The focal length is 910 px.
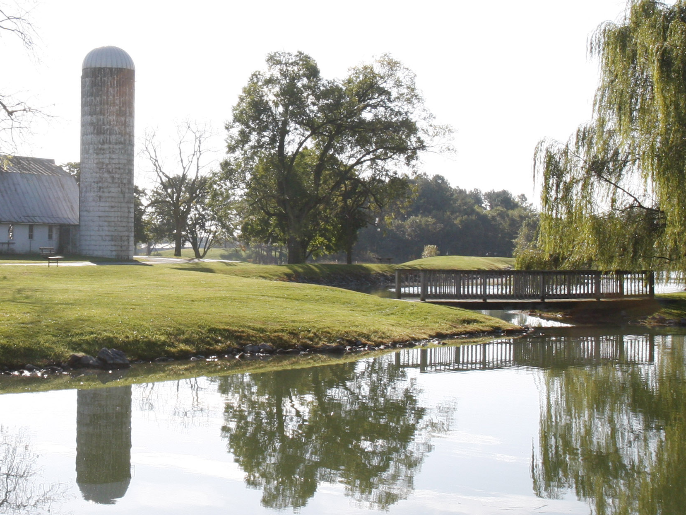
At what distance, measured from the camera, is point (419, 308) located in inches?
1130

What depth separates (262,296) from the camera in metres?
27.8

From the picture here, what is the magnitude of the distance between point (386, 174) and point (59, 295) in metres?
29.1

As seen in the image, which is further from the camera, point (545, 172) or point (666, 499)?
point (545, 172)

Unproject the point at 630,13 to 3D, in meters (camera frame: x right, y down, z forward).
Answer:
(7.93, -6.88, 27.14)

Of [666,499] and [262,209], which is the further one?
[262,209]

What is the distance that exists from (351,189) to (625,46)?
82.8 feet

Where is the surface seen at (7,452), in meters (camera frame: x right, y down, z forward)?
(-3.90, 2.28, 10.22)

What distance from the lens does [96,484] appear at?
936 centimetres

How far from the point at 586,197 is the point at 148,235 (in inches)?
1687

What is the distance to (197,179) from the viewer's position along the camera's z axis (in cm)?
6385

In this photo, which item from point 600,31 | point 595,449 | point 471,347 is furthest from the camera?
point 600,31

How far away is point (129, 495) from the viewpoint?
9.04 m

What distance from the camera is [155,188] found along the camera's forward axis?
214ft

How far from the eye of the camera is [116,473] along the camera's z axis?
9867 mm

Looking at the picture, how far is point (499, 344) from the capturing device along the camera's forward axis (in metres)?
24.5

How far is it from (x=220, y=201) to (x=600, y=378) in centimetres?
3631

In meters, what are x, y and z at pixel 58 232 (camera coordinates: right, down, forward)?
(-15.49, -1.36, 48.17)

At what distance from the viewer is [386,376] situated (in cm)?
1812

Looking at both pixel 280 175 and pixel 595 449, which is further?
pixel 280 175

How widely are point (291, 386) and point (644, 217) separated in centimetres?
1509

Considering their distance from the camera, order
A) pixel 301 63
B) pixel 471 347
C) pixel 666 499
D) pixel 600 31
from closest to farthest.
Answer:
1. pixel 666 499
2. pixel 471 347
3. pixel 600 31
4. pixel 301 63

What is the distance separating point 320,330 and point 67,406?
10.1m
